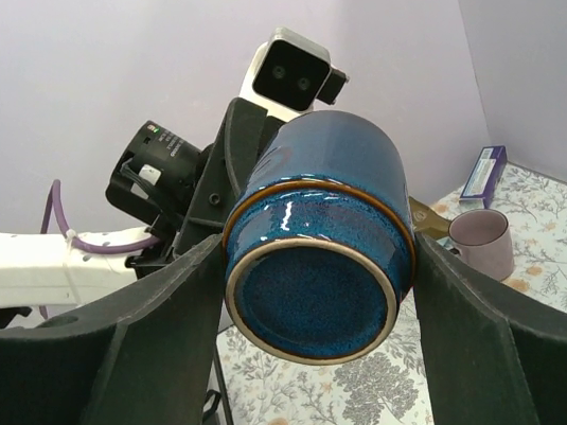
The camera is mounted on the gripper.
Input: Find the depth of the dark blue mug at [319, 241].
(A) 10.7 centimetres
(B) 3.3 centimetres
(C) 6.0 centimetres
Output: (A) 10.7 centimetres
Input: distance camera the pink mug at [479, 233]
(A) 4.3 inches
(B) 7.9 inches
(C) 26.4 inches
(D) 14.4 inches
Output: (C) 26.4 inches
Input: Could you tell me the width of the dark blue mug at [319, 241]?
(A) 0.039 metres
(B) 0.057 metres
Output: (B) 0.057 metres
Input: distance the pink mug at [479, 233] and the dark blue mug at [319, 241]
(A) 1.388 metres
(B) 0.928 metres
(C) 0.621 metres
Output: (C) 0.621 metres
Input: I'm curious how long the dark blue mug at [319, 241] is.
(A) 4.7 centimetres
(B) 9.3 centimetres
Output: (B) 9.3 centimetres
